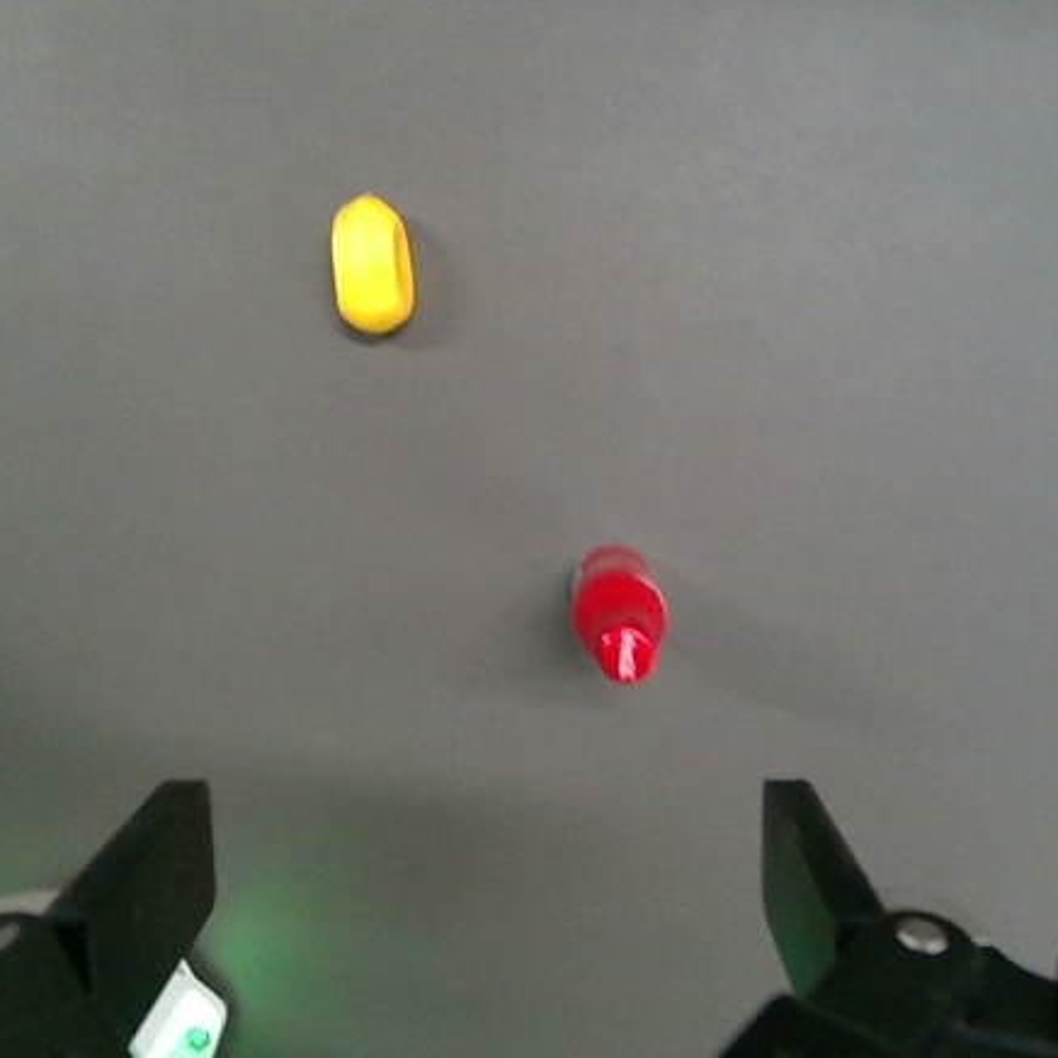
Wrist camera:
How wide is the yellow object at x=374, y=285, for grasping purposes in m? approximately 0.045 m
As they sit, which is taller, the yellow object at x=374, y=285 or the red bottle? the red bottle
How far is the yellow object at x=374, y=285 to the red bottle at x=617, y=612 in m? approximately 0.250 m
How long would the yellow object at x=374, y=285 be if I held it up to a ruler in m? approximately 0.084 m
